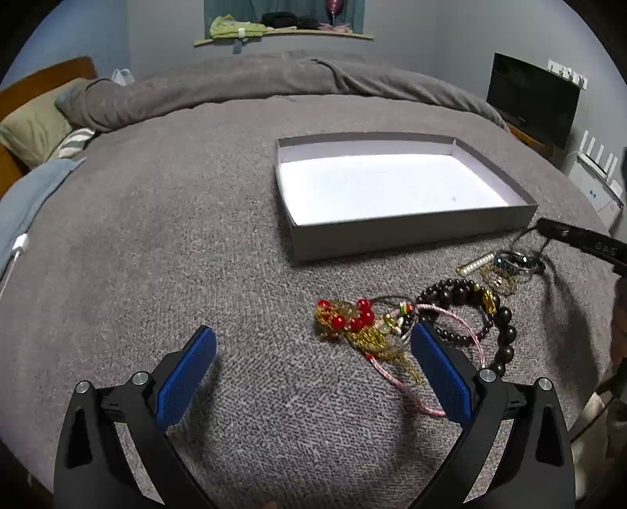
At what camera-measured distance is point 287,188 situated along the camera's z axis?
0.256m

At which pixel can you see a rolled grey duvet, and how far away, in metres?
[274,86], 0.598 metres

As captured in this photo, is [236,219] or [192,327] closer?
[192,327]

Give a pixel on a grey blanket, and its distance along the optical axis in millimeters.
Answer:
(157, 235), 209 millimeters

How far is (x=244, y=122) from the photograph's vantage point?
437 millimetres

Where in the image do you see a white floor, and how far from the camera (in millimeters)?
[392,187], 258 millimeters

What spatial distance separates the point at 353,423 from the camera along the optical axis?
0.105 m

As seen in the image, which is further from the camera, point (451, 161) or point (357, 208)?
point (451, 161)

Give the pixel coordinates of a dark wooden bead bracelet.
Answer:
(506,333)

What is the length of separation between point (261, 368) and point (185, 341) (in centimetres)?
5.3

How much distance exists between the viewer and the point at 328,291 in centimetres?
16.4

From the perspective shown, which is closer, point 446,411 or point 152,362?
point 446,411

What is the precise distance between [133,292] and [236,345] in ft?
0.355

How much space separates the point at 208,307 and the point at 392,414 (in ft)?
0.437

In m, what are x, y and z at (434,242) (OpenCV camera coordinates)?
(0.104, -0.014, 0.190)

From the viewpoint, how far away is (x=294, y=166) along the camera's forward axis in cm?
29.2

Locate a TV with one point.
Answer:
[533,98]

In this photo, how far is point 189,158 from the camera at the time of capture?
0.326 meters

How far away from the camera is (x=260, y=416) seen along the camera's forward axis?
4.12 inches

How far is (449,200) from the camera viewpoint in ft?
0.795

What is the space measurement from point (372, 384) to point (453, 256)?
0.129 meters

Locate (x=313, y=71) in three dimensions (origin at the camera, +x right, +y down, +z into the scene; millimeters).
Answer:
(-2, -593, 597)
